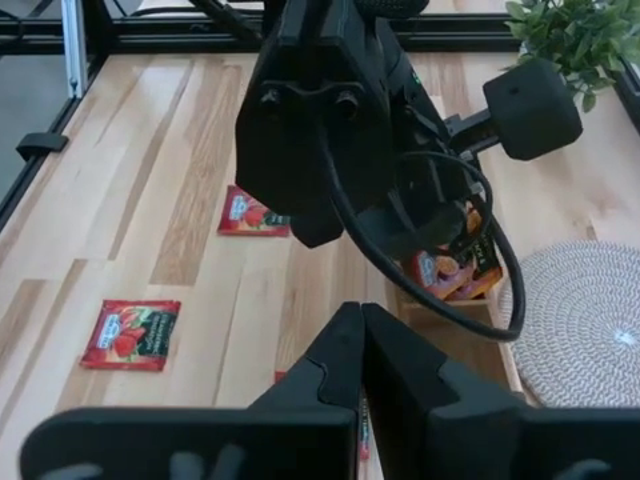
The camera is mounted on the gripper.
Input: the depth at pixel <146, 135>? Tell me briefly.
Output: 548 mm, roughly.
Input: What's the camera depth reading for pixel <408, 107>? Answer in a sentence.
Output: Its depth is about 222 mm.
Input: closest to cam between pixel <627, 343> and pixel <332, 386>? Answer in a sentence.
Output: Pretty sure it's pixel <332, 386>.
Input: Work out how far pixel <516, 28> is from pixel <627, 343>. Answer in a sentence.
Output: The distance is about 343 mm.
